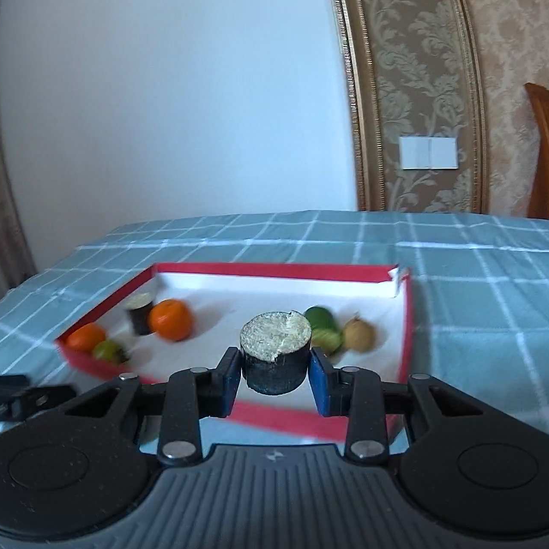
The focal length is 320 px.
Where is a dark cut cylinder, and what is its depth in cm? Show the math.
Pixel: (276, 340)
Edge pixels: (274, 312), (277, 394)
Span in pixels = sqrt((277 - 274)^2 + (394 - 312)^2) = 82 px
Real span ≈ 3.6 cm
Distance from the camera = focal length * real span / span in pixels = 320 * 3.6 / 82 = 14.0 cm
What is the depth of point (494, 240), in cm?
41.6
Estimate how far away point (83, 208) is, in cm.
94.8
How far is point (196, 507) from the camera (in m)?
0.041
